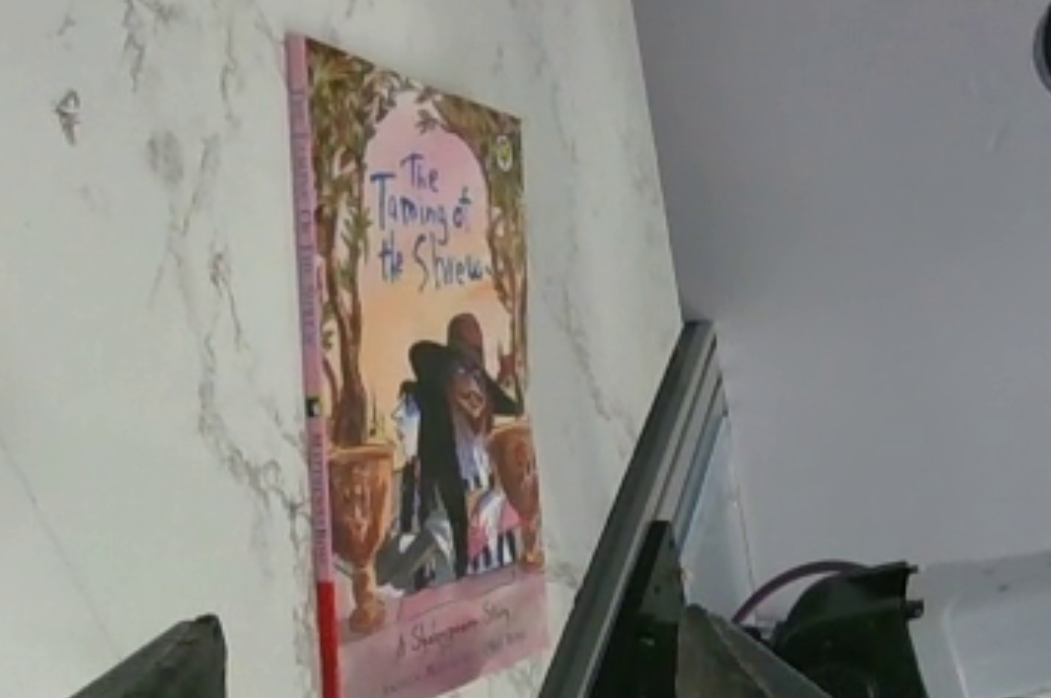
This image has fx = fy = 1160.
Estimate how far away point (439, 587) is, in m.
0.379
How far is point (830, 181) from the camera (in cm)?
72.3
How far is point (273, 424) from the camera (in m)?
0.311
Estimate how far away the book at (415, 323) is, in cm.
36.8
